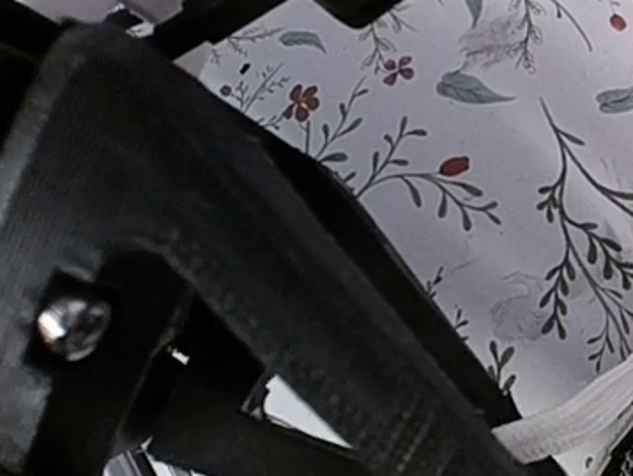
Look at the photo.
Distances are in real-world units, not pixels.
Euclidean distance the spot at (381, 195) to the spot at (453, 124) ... 4 cm.
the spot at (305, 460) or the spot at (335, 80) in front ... The spot at (305, 460).
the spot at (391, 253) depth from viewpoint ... 11 cm.
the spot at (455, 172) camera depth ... 21 cm.
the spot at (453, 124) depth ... 22 cm.
